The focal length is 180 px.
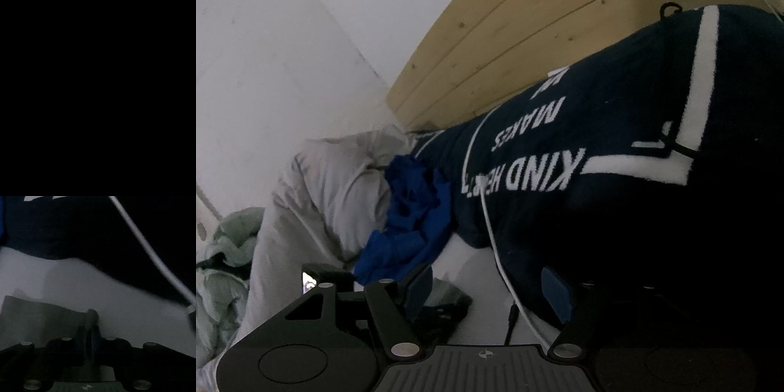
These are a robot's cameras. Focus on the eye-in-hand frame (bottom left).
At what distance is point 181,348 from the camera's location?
139mm

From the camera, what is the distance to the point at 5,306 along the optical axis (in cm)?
17.2

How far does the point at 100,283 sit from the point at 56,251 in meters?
0.077

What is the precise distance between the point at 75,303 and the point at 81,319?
2.4 cm

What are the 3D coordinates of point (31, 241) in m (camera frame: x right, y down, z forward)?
(-0.092, -0.074, 0.242)

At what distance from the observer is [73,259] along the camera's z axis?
0.219 metres

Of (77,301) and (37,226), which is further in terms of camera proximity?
(37,226)

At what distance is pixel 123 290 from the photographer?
18.5 centimetres

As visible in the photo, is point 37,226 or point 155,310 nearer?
point 155,310

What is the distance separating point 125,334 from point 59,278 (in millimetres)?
94

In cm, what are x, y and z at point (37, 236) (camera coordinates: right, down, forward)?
(-8.4, -8.0, 24.1)

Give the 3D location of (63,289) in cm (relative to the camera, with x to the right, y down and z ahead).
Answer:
(-3.6, -0.4, 18.9)

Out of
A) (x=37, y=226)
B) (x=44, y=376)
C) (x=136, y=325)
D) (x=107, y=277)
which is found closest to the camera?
(x=44, y=376)

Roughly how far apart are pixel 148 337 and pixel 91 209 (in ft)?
0.495

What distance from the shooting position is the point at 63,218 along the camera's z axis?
0.219 meters

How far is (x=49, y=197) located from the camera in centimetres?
22.2

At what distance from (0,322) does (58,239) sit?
128 millimetres

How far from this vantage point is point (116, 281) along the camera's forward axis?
0.194 m

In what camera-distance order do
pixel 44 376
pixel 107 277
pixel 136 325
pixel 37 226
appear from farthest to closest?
1. pixel 37 226
2. pixel 107 277
3. pixel 136 325
4. pixel 44 376

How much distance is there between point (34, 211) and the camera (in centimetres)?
23.5

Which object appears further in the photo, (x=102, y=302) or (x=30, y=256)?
(x=30, y=256)

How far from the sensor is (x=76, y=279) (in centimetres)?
19.8

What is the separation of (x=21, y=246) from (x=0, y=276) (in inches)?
2.33
